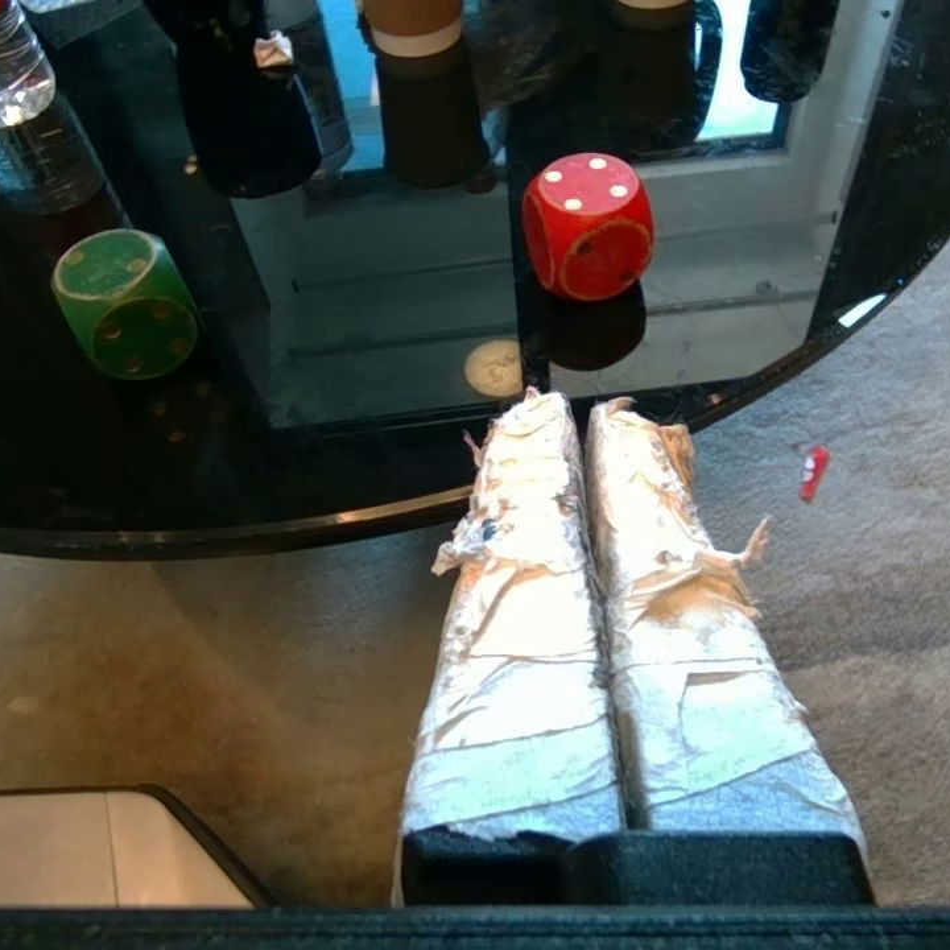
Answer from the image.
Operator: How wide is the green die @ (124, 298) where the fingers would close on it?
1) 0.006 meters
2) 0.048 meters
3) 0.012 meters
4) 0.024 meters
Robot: 2)
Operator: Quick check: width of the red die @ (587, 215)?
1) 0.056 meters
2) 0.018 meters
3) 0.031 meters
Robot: 1)
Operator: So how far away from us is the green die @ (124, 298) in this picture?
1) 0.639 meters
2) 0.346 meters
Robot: 2)
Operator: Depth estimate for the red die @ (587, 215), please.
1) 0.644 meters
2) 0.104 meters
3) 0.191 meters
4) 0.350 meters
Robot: 4)
